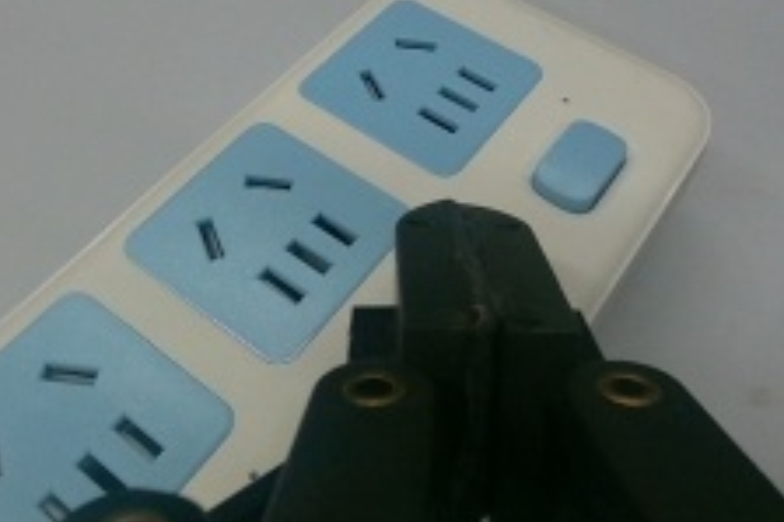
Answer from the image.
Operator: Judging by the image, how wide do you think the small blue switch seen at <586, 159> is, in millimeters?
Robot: 11 mm
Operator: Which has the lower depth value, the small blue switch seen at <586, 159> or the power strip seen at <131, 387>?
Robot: the power strip
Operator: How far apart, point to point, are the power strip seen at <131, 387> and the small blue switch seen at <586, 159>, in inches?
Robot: 3.2 in
